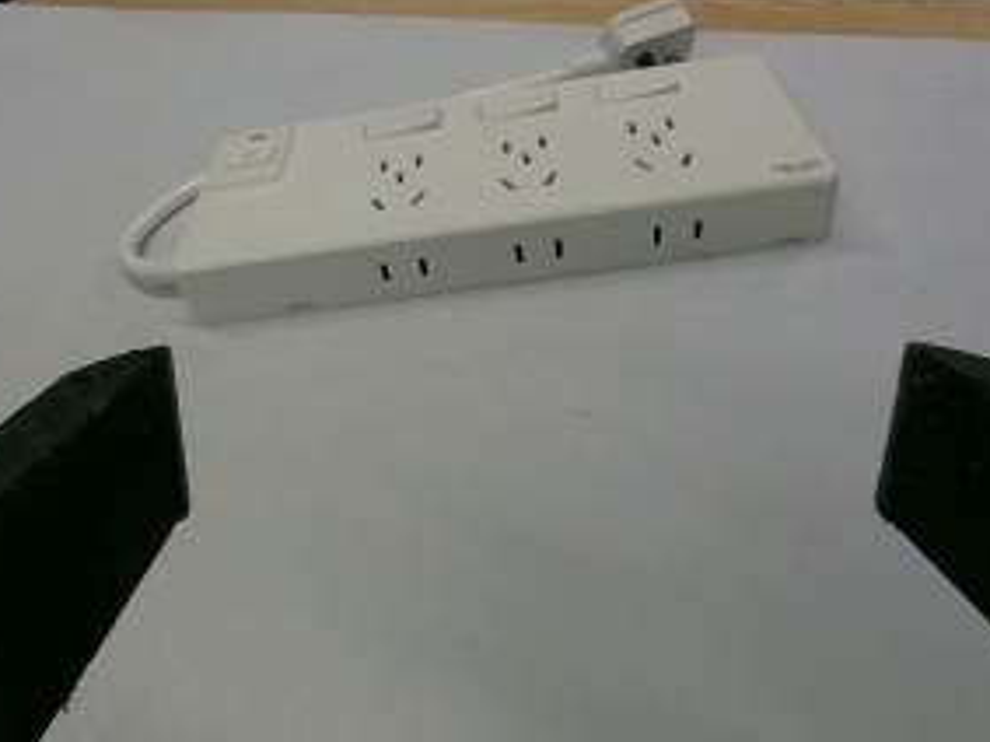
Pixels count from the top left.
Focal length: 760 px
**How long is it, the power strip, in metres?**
0.209 m or so.

